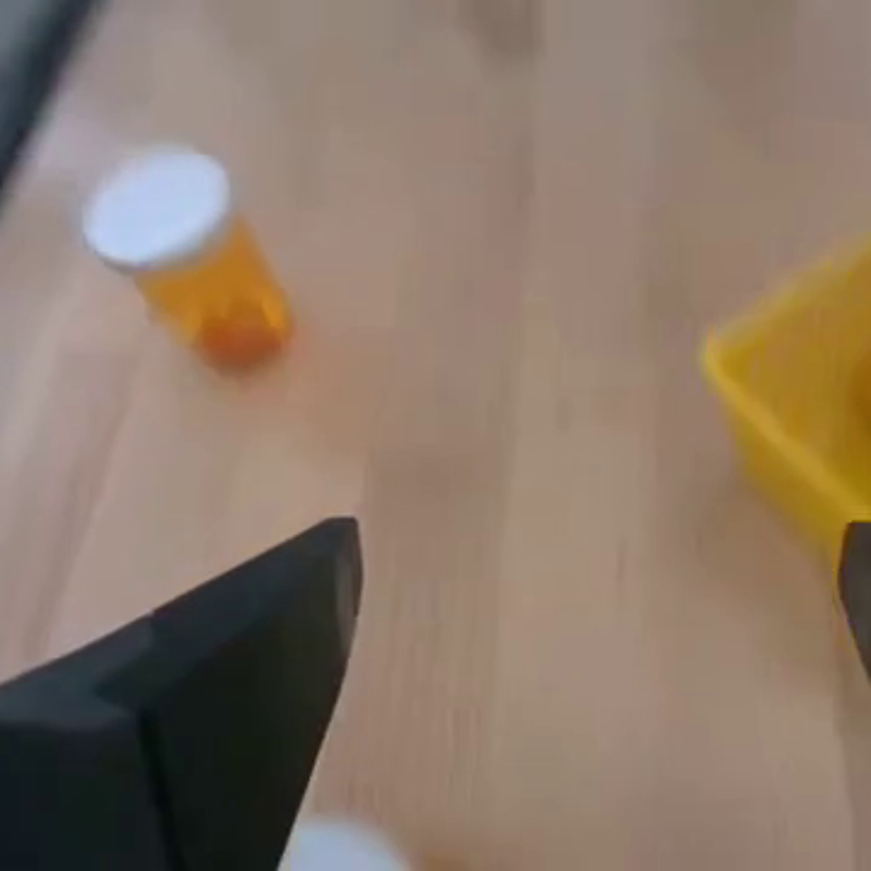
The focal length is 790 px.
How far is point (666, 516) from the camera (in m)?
0.245
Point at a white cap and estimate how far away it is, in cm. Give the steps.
Location: (160, 206)
Edges: (88, 244), (227, 174)
Size in the image = sqrt((227 - 88)^2 + (244 - 174)^2) = 156 px
Actual size ≈ 4.6 cm
Distance = focal length * actual size / size in the image = 790 * 4.6 / 156 = 23.3 cm
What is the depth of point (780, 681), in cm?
21.9
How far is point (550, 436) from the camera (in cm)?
26.2
